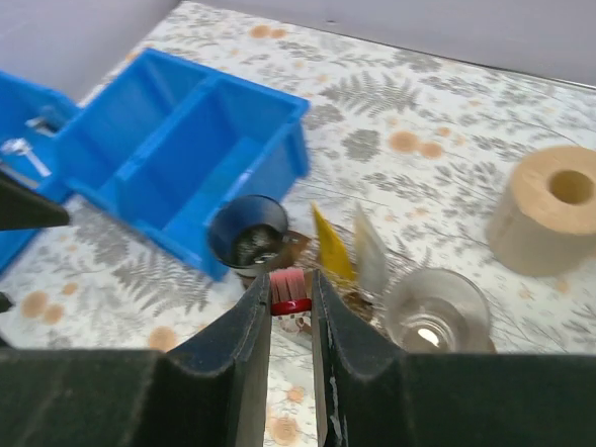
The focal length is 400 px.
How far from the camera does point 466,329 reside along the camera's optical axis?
1.130 feet

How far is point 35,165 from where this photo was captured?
0.688 m

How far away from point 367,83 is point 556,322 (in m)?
0.434

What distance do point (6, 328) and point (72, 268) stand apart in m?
0.115

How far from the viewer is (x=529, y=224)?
0.379 m

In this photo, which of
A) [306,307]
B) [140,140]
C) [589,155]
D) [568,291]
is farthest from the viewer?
[140,140]

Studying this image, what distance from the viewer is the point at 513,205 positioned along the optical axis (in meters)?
0.390

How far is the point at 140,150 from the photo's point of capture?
50.4 cm

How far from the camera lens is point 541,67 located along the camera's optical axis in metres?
0.600

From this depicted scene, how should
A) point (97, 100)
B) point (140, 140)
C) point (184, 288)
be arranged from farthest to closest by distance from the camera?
point (140, 140), point (97, 100), point (184, 288)

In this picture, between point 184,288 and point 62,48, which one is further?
point 62,48

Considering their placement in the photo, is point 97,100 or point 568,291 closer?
point 568,291

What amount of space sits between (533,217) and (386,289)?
15.6 cm

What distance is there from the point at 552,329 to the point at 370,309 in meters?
0.217

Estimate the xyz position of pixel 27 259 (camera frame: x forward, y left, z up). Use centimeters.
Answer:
(59.6, 41.2, -5.5)

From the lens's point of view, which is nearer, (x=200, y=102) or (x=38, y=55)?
(x=200, y=102)

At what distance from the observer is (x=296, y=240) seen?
49.5 centimetres

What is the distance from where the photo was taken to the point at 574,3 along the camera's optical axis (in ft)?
1.696

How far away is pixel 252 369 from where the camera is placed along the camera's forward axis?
69 mm

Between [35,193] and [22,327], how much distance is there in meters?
0.333

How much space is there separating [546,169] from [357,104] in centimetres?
30.9

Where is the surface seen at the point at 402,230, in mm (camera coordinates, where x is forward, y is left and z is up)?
(508, -133, -8)

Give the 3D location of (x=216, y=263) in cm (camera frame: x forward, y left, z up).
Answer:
(47.2, 9.8, -4.8)
